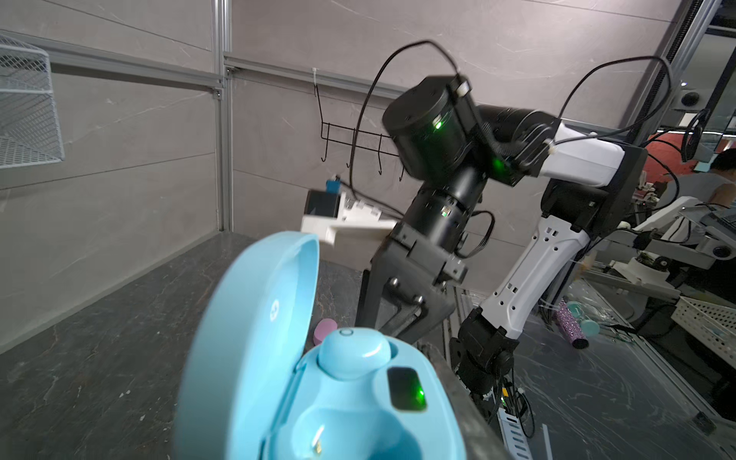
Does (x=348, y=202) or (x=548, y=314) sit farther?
(x=548, y=314)

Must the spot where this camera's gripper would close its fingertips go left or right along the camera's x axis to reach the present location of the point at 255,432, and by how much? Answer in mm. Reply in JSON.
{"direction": "left", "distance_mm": 21}

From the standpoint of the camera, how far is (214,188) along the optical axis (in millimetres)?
803

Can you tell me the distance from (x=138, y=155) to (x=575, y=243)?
854 millimetres

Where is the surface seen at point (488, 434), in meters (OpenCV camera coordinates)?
(0.031, 0.051, 0.065)

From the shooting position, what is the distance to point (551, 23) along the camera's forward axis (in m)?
0.55

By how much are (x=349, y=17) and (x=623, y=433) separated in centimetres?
98.7

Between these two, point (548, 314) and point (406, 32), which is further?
point (548, 314)

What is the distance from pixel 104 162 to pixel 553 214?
832 mm

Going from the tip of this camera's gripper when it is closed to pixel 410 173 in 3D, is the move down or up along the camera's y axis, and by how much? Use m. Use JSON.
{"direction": "up", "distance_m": 0.089}

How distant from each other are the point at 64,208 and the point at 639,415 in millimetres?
1157

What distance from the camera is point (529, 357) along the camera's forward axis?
0.59m

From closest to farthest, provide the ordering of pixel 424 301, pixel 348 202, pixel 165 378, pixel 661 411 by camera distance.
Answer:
1. pixel 424 301
2. pixel 348 202
3. pixel 165 378
4. pixel 661 411

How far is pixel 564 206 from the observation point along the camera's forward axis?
403 millimetres

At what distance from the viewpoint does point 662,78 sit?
20.09 inches

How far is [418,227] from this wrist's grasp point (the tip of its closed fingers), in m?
0.15

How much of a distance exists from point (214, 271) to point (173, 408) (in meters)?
0.32

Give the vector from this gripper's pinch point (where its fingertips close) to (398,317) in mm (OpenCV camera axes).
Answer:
(23, 17, 94)

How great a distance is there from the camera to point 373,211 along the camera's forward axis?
0.773 ft

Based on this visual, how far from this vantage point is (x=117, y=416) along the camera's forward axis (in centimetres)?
35.5

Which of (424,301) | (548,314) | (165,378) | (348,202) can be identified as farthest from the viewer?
(548,314)

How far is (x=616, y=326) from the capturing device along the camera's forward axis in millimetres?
759

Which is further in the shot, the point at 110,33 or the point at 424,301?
the point at 110,33

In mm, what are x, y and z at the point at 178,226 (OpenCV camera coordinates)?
(-521, 22, 705)

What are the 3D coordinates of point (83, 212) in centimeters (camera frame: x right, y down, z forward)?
(-54.4, -0.9, 48.9)

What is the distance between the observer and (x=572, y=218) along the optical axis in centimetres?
39.2

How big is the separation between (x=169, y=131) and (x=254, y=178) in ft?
0.80
